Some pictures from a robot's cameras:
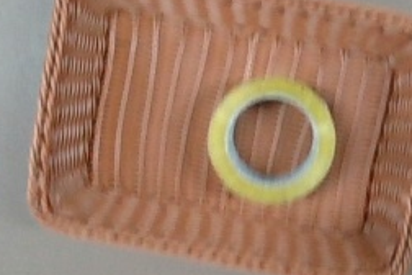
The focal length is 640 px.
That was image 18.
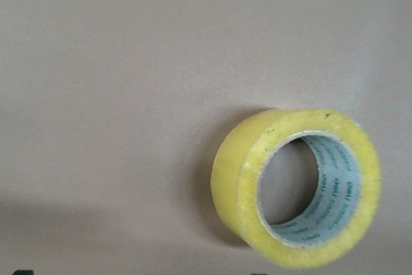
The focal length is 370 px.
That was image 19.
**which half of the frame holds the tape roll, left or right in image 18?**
right

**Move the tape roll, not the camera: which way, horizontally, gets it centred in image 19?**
left

